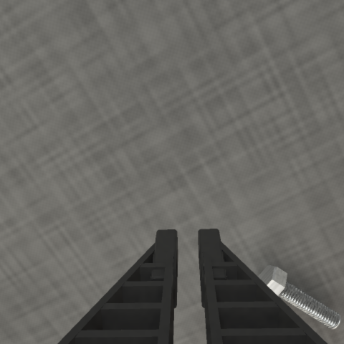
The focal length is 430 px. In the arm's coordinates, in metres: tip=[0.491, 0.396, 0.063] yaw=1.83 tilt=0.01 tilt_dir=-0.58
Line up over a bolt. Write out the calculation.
Bolt: at (299, 297)
Spot straight below the gripper: (188, 187)
Error right in the image ~ 0.047 m
Error up in the image ~ -0.049 m
Image right, in the arm's axes = (cos(yaw), sin(yaw)) = (cos(1.83), sin(1.83)) = (-0.256, 0.967)
Image up, in the arm's axes = (-sin(yaw), cos(yaw)) = (-0.967, -0.256)
Move = error right * image right + error up * image up = 0.047 * (-0.256, 0.967) + (-0.049) * (-0.967, -0.256) = (0.035, 0.058) m
New position = tip + move = (0.491, 0.396) + (0.035, 0.058) = (0.526, 0.454) m
Distance to move = sqrt(0.035**2 + 0.058**2) = 0.068 m
Already lined up (within 0.02 m)? 0.068 >= 0.02, so no
